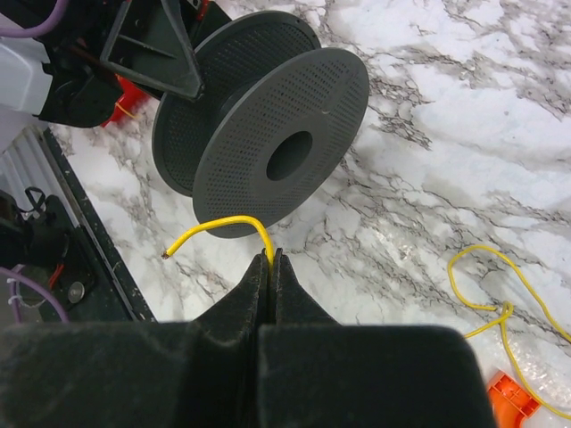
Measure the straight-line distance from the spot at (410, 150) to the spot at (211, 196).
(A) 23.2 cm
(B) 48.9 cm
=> (A)
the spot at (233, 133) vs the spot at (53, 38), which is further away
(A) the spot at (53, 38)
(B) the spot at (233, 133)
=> (A)
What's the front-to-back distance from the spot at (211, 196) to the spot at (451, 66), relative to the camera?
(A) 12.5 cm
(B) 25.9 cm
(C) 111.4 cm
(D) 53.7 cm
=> (A)
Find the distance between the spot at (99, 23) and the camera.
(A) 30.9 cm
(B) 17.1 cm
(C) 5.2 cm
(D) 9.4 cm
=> (A)
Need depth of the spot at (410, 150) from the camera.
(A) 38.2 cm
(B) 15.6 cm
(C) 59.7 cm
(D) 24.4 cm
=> (A)
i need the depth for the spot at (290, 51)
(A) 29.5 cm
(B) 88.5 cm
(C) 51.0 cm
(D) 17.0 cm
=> (A)
